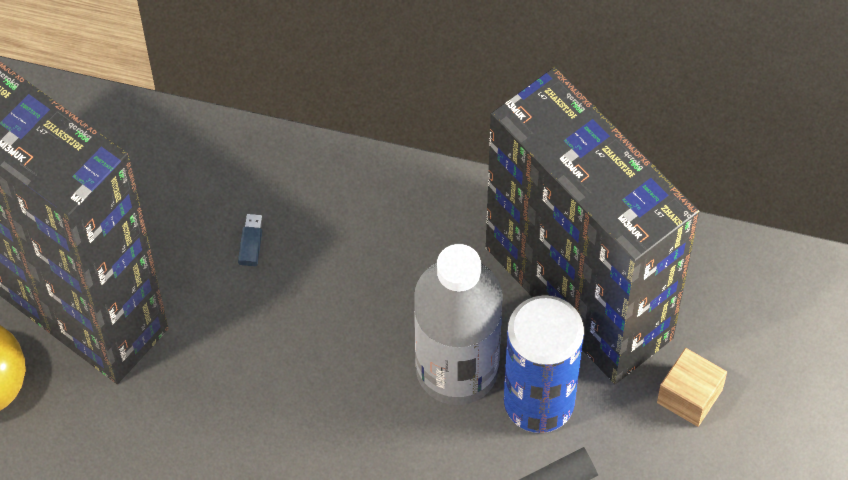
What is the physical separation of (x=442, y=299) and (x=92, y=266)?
243mm

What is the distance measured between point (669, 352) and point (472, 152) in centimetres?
69.1

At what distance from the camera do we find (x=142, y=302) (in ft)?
5.921

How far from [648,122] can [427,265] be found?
540 mm

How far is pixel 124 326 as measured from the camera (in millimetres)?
1803

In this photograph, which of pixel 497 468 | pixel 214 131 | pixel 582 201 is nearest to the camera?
pixel 582 201

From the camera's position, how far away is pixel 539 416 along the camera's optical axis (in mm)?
1807

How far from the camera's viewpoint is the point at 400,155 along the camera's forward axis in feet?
6.388

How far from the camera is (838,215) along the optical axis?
2.447 m

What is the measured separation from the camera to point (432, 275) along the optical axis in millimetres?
1738

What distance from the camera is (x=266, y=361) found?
6.127 ft

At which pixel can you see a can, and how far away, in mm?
(542, 363), 1723 mm

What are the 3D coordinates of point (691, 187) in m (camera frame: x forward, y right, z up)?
(2.472, 0.267, 0.052)

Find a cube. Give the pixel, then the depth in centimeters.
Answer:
[691, 387], 181.7 centimeters

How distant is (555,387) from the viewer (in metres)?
1.763

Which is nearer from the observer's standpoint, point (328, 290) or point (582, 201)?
point (582, 201)

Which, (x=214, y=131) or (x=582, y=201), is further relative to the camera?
(x=214, y=131)

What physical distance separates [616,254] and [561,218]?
62mm

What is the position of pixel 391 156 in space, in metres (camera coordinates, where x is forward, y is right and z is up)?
(1.947, -0.026, 0.066)
